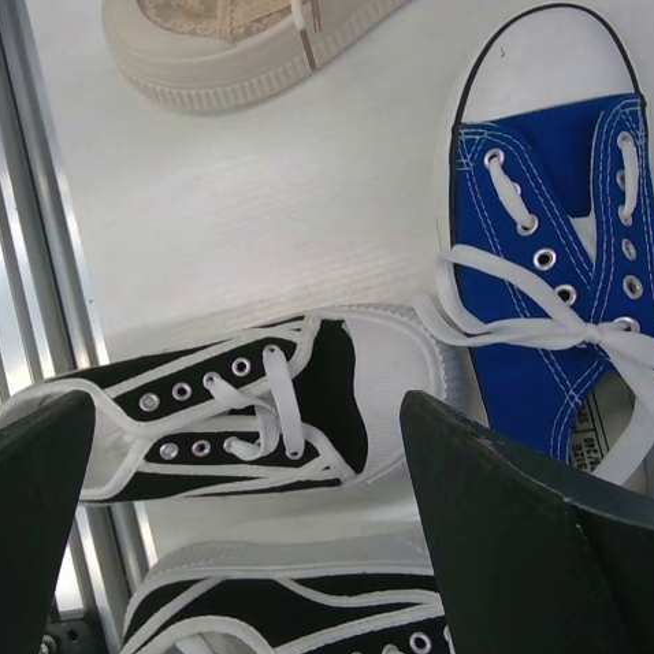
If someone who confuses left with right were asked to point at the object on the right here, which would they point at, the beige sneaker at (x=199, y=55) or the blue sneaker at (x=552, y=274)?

The beige sneaker

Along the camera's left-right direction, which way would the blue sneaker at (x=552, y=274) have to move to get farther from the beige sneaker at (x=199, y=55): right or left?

Right

